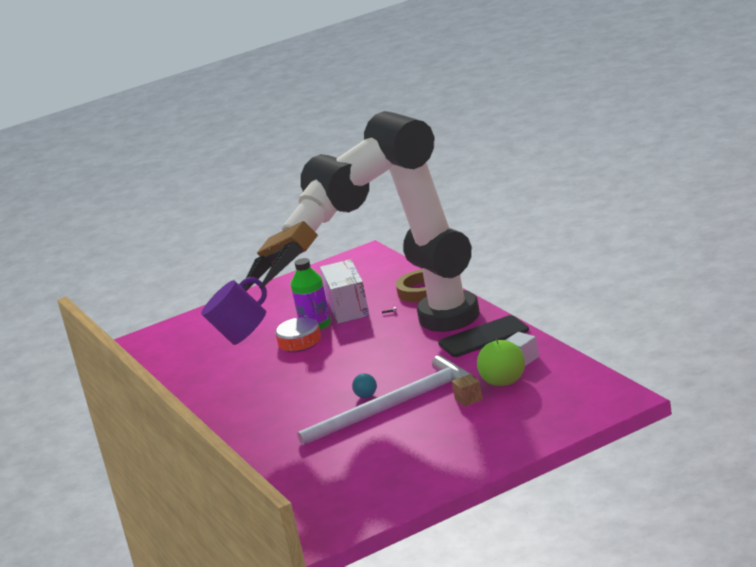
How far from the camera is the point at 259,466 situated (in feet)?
8.837

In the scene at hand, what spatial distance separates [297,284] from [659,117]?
9.696 ft

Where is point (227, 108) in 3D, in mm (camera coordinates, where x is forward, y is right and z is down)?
(6815, -641, -746)

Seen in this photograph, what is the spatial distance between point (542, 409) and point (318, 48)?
4926 millimetres

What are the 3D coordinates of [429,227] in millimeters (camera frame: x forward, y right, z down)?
(2961, 95, -104)

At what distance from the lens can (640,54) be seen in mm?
6469

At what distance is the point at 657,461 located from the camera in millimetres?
3674

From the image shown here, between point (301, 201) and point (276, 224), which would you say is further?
point (276, 224)

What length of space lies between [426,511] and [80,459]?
191.1 centimetres

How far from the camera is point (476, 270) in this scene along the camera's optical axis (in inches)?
189.89

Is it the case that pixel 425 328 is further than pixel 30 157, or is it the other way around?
pixel 30 157

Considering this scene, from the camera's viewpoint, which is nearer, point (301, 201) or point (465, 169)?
point (301, 201)

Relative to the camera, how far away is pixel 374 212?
5.411 metres

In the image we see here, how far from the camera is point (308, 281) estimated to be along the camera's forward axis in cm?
310.1

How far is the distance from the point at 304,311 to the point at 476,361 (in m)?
0.401

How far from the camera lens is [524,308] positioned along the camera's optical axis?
4529 mm

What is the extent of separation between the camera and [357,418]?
108.57 inches
